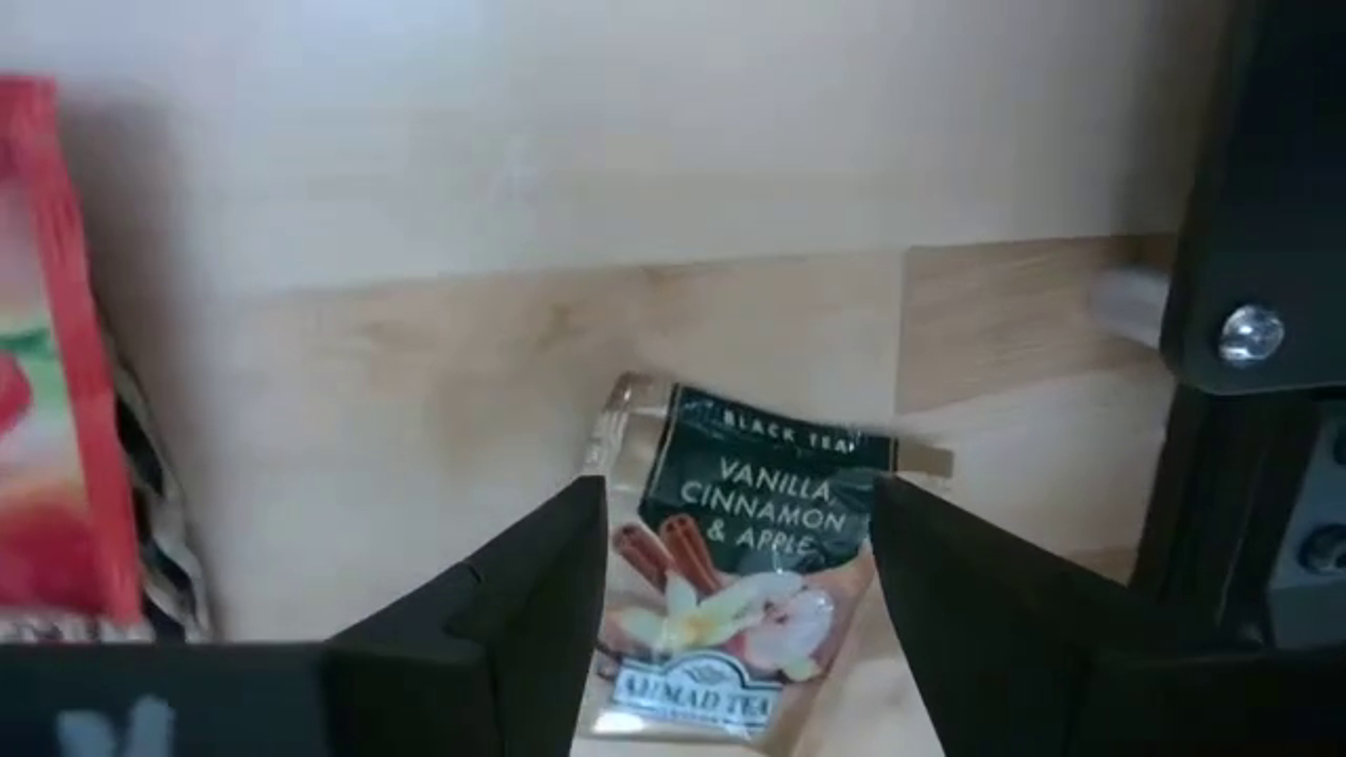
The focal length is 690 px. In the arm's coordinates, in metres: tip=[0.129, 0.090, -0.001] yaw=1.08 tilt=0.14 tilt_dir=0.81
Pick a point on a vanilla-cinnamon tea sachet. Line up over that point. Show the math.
Vanilla-cinnamon tea sachet: pixel (726, 556)
Going straight down, the gripper lands at: (734, 479)
Error right in the picture ≈ -0.001 m
Error up in the picture ≈ -0.014 m
Picture right, in the arm's axes = (cos(yaw), sin(yaw)) = (cos(1.08), sin(1.08)) = (0.471, 0.882)
Picture up, in the arm's axes = (-sin(yaw), cos(yaw)) = (-0.882, 0.471)
Move = error right × picture right + error up × picture up = -0.001 × (0.471, 0.882) + (-0.014) × (-0.882, 0.471) = (0.012, -0.007) m
Goal = tip + move = (0.129, 0.090) + (0.012, -0.007) = (0.141, 0.083) m
Distance to move = √(0.012² + (-0.007)²) = 0.014 m
Lined up before moving (within 0.02 m)? 0.014 < 0.02, so yes
